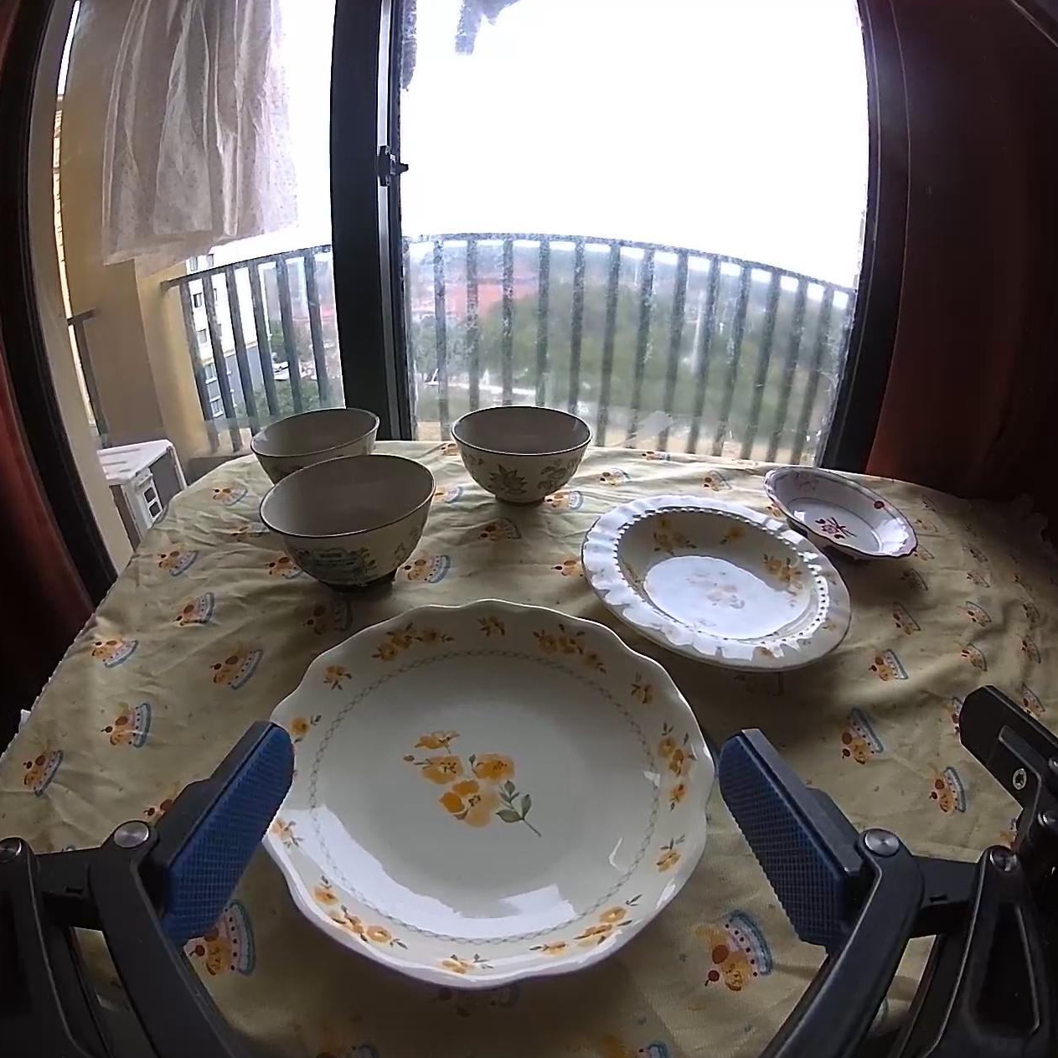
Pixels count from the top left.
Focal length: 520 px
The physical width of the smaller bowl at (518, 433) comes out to 10.3 cm.
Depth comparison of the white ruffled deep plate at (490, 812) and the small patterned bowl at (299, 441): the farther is the small patterned bowl.
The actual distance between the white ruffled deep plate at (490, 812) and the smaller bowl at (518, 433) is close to 37.2 cm.
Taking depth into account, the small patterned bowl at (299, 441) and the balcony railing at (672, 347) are 54.2 cm apart.
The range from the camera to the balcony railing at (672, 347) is 68.6 cm.
